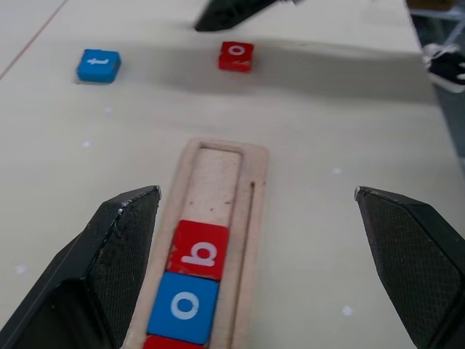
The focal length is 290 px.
The width across the block seen at (197, 254) works out to 0.030 meters.
The depth at the block seen at (197, 254) is 0.161 meters.
